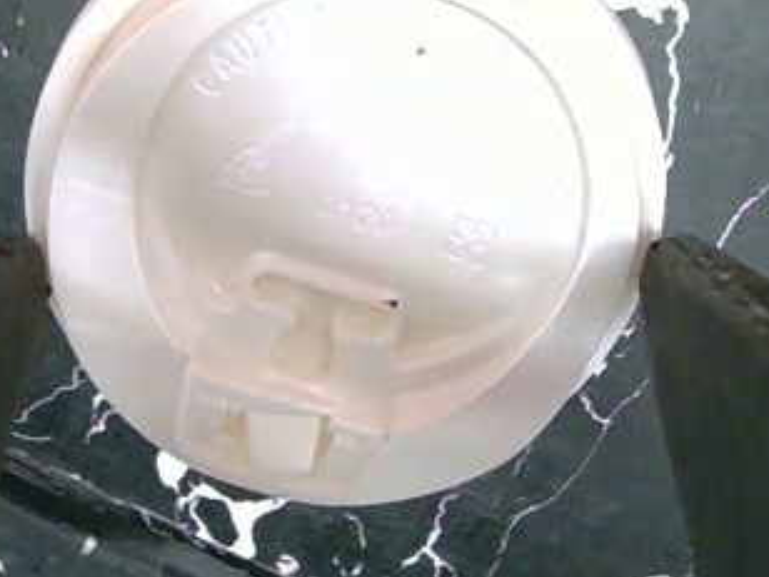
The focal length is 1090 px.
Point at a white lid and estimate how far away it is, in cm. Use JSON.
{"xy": [340, 186], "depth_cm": 13.9}
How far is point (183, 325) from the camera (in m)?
0.146
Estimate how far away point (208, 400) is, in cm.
14.8
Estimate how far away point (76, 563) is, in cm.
31.1
